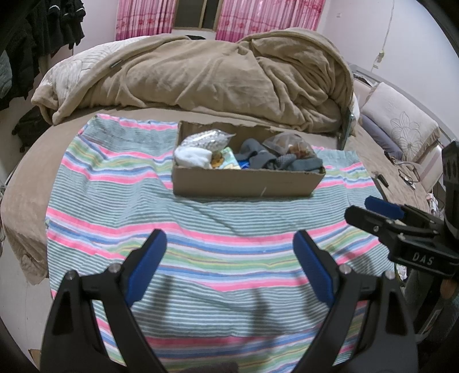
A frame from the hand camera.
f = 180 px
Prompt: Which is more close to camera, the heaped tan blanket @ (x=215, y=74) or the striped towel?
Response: striped towel

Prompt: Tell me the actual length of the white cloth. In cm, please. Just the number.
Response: 5.2

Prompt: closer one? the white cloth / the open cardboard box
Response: white cloth

